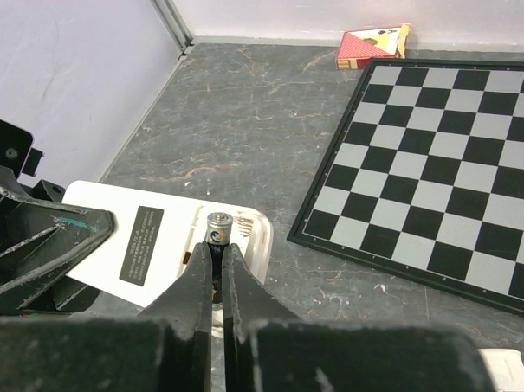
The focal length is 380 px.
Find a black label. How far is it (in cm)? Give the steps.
Location: (147, 224)
Edges: (131, 282), (151, 208)
Apparent size = √((151 - 131)² + (282 - 208)²) = 77 px
Real size ≈ 3.6 cm
Depth = focal length × real size / apparent size = 380 × 3.6 / 77 = 17.8 cm
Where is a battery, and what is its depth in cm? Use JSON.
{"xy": [218, 218], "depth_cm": 14.4}
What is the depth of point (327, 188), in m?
0.483
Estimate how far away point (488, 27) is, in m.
0.512
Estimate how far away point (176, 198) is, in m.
0.174
